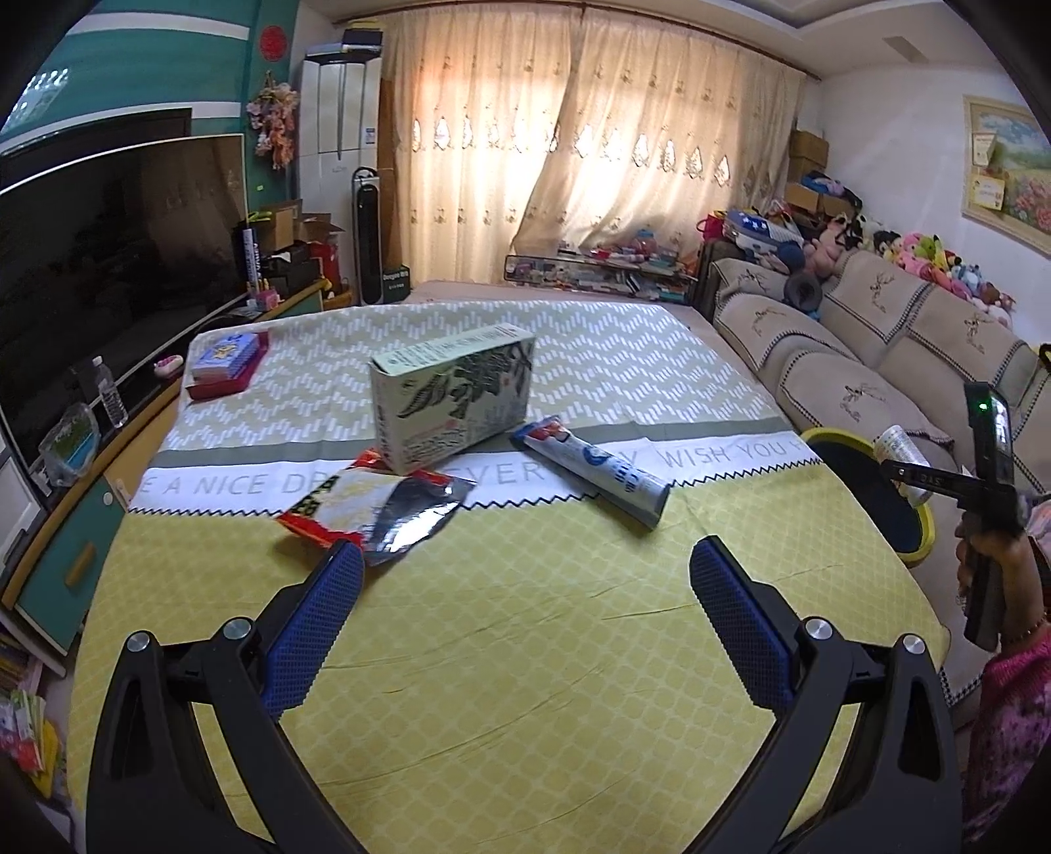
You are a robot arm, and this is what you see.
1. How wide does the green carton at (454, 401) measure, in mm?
It measures about 78 millimeters.
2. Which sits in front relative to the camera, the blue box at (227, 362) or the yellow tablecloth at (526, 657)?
I'd say the yellow tablecloth.
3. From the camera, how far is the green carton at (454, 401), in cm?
Its depth is about 25.0 centimeters.
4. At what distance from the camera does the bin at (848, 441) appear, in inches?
That's 16.6 inches.
